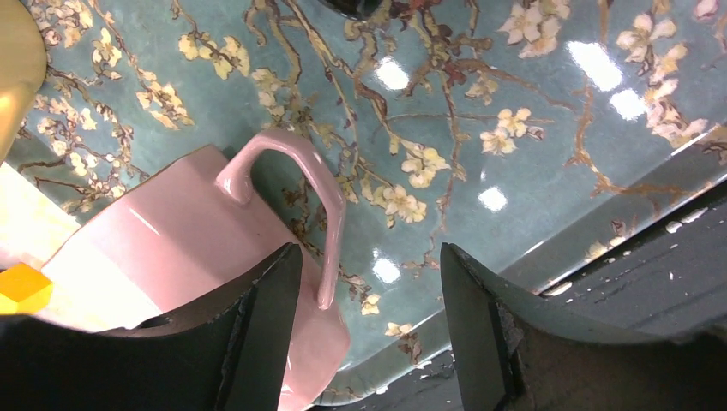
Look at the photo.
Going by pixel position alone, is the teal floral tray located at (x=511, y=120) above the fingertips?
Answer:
Yes.
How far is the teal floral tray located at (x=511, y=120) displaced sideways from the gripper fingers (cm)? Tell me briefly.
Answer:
Around 6.2 centimetres to the right.
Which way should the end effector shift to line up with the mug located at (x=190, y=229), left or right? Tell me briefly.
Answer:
Left, judging by the image.
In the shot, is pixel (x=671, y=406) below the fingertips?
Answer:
Yes.
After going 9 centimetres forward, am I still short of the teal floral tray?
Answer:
No.
